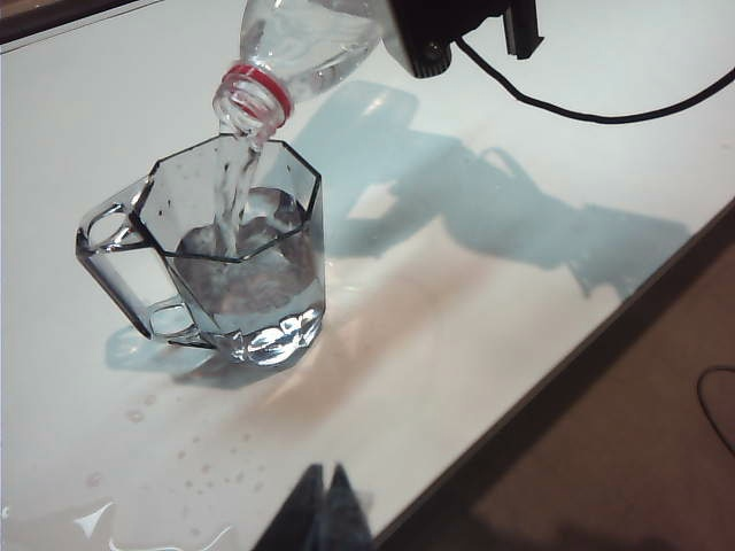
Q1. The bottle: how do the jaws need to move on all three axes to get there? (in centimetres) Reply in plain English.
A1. It needs 2.8 cm to the left, 5.6 cm up and 19.6 cm forward.

